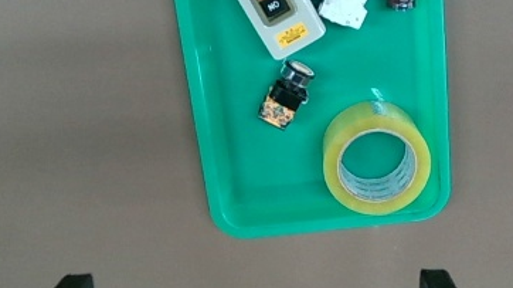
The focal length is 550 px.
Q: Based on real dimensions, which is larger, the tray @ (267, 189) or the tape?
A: The tray.
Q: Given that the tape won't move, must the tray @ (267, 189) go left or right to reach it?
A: Right.
